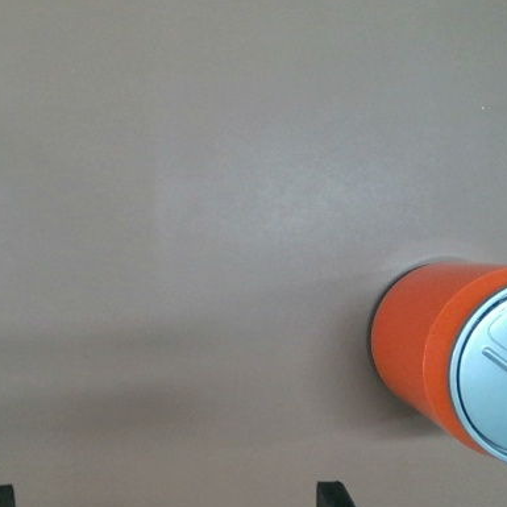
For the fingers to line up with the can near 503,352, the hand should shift 26.3 cm right.
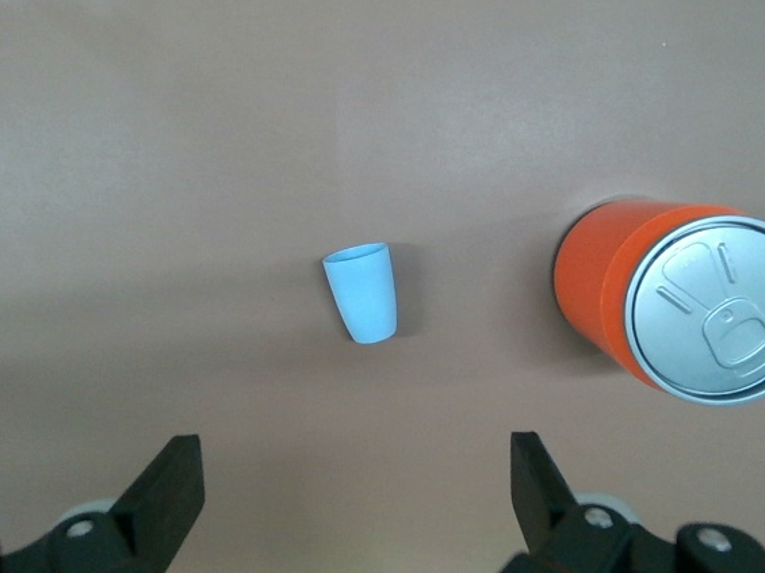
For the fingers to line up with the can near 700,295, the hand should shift 27.1 cm right.
